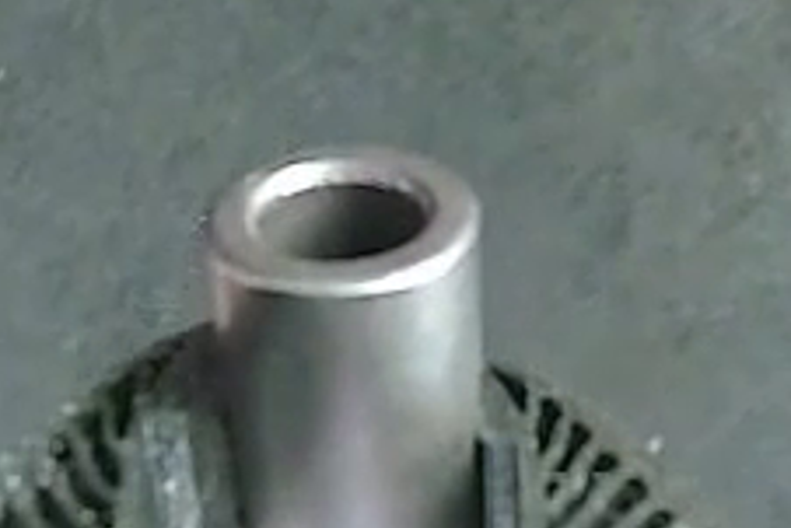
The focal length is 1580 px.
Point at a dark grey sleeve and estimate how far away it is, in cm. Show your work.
Position in the image: (344, 375)
Edge pixels: (221, 420), (483, 408)
Span in pixels = √((483 − 221)² + (420 − 408)²) = 262 px
Actual span ≈ 2.0 cm
Distance from the camera = focal length × actual span ÷ span in pixels = 1580 × 2.0 ÷ 262 = 12.1 cm
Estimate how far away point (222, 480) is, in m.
0.124
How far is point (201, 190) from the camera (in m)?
0.284
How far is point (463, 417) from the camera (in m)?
0.121
